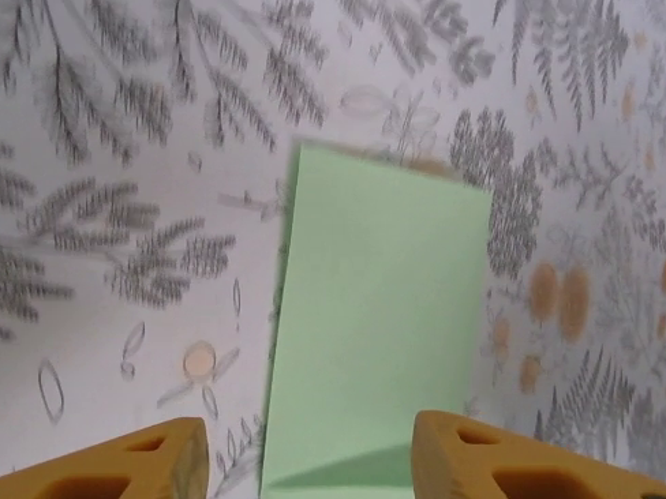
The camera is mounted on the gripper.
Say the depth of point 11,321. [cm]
approximately 10.0 centimeters
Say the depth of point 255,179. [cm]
approximately 13.9 centimeters
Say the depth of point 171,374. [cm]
approximately 12.6 centimeters
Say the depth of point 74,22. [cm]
approximately 10.3 centimeters
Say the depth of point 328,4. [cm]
approximately 15.2 centimeters
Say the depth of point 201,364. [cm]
approximately 13.2 centimeters
